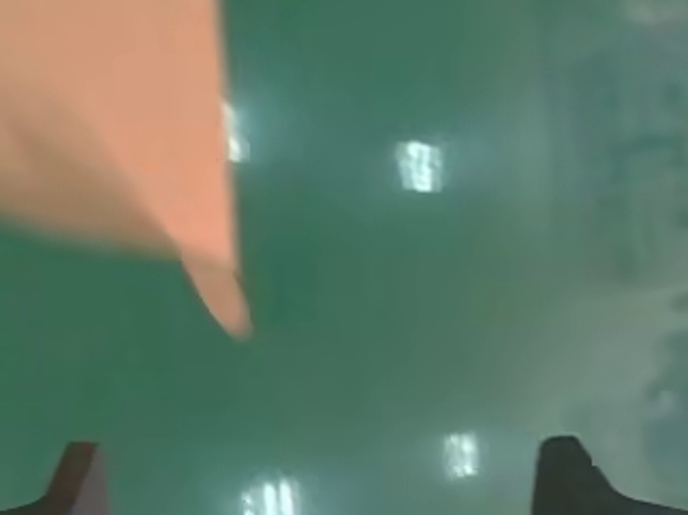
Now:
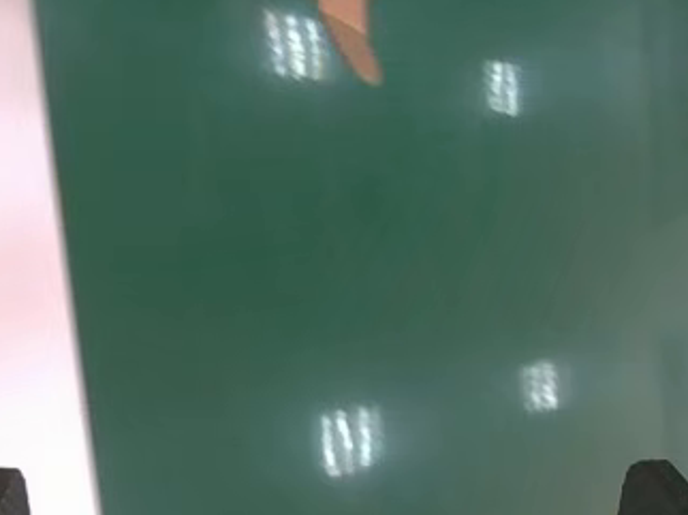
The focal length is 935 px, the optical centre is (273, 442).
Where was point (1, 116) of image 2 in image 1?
out of view
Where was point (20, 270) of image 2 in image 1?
out of view
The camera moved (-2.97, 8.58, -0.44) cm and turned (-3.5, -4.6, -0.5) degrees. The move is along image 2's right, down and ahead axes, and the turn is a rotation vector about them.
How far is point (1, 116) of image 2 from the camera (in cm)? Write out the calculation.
Match in image 1: out of view, so can't triangulate
Estimated depth ~ 33.4 cm
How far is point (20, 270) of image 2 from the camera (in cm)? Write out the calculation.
Match in image 1: out of view, so can't triangulate
Estimated depth ~ 33.8 cm
